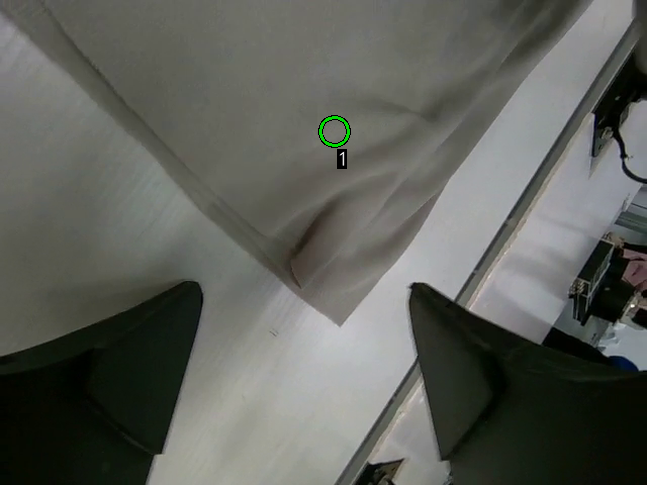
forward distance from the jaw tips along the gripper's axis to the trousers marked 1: 5.7 centimetres
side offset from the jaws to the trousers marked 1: 1.2 centimetres to the right
